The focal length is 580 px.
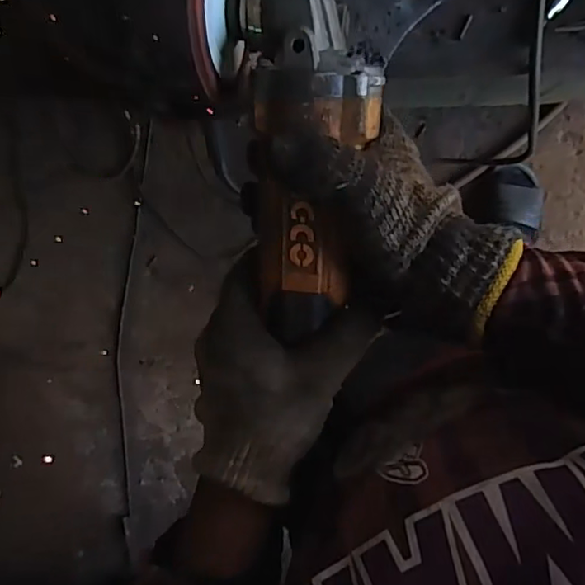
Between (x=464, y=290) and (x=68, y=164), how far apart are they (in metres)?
1.208

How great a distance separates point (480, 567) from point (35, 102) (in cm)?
130.6

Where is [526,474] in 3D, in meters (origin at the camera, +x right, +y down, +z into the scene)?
(0.107, 0.082, 0.263)

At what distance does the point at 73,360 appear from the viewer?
146.6 cm

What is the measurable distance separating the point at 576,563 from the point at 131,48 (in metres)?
0.377

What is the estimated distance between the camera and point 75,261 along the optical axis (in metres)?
1.396

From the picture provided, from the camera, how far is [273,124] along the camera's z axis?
1.002 ft

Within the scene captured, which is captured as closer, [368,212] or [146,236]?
[368,212]

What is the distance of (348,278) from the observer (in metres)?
0.334

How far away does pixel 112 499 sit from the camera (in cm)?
147.9

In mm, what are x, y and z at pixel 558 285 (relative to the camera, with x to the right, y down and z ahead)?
(137, -4, 288)

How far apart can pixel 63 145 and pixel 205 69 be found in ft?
3.659

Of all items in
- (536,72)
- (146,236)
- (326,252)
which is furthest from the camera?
(146,236)

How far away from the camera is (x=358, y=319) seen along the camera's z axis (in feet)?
1.106

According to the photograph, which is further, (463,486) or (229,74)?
(229,74)

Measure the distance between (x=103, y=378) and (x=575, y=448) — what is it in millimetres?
1329

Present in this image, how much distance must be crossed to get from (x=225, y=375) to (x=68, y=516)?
134.0 cm

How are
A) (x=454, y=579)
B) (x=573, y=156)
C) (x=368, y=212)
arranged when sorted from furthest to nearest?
1. (x=573, y=156)
2. (x=368, y=212)
3. (x=454, y=579)

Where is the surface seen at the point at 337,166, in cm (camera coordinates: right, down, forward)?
(2.3, -6.4, 28.9)

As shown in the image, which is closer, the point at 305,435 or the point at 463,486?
the point at 463,486

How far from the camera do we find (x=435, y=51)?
0.681 meters

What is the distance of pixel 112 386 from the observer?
1450 millimetres

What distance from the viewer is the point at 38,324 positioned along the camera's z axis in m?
1.503
